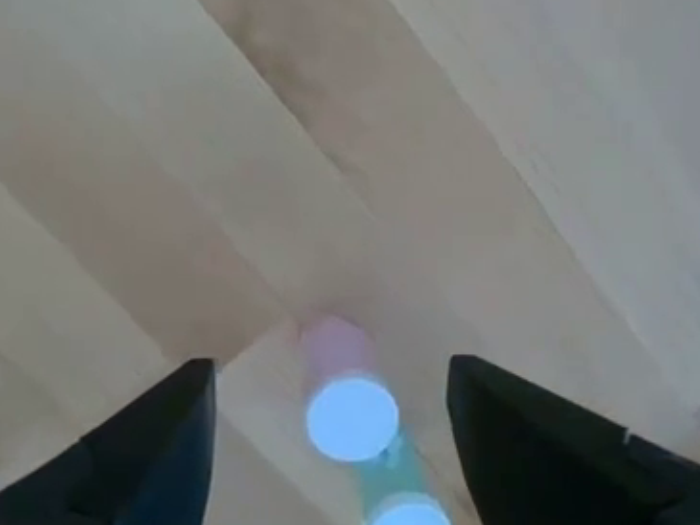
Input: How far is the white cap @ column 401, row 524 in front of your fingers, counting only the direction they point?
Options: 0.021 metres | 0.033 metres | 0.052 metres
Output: 0.052 metres
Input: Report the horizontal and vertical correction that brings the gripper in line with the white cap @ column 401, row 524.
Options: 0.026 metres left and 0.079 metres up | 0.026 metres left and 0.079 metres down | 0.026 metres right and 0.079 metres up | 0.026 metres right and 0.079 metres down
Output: 0.026 metres right and 0.079 metres down
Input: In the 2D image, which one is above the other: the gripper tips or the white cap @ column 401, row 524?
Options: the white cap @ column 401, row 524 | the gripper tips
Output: the gripper tips
